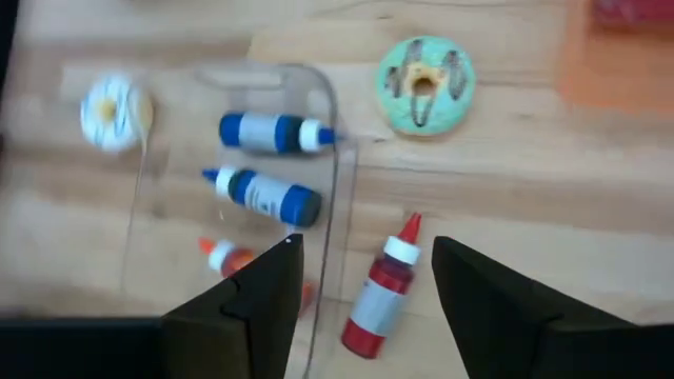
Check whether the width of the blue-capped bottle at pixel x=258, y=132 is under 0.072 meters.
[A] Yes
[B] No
A
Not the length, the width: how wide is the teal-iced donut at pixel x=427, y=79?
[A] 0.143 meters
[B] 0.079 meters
B
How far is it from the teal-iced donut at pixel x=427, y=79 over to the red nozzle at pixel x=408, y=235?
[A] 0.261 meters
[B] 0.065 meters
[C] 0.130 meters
C
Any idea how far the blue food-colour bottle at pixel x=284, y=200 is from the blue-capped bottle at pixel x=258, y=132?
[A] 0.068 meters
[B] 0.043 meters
A
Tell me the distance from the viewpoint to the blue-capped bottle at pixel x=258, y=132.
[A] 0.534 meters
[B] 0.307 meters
B
